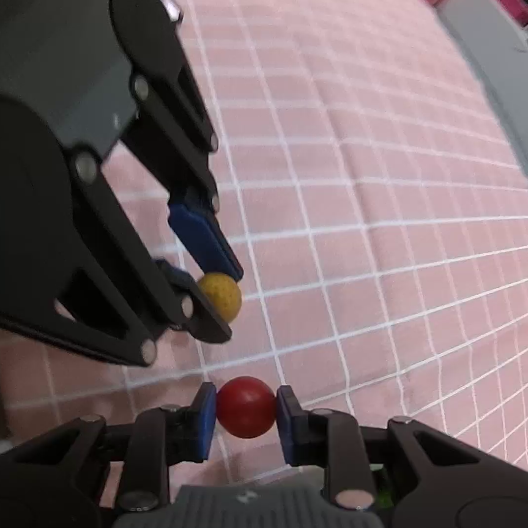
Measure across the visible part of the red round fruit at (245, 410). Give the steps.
Physical span ≈ 2.4 cm
Edge pixels: (244, 438), (247, 376)
Span in pixels = √((247 - 244)² + (438 - 376)²) = 62 px
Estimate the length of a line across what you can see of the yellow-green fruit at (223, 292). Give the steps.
Physical span ≈ 2.1 cm
Edge pixels: (209, 273), (238, 313)
Span in pixels = √((238 - 209)² + (313 - 273)²) = 49 px
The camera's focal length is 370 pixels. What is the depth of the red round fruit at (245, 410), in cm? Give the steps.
Depth = focal length × physical span / span in pixels = 370 × 2.4 / 62 = 14.3 cm
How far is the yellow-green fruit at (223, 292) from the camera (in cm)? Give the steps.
Depth = focal length × physical span / span in pixels = 370 × 2.1 / 49 = 15.9 cm
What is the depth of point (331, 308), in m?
0.25
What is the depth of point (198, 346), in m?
0.22
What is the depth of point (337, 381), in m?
0.24
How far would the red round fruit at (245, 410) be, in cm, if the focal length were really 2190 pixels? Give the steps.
Depth = focal length × physical span / span in pixels = 2190 × 2.4 / 62 = 84.8 cm
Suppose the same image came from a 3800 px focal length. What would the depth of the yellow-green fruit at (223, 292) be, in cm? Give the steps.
Depth = focal length × physical span / span in pixels = 3800 × 2.1 / 49 = 162.9 cm
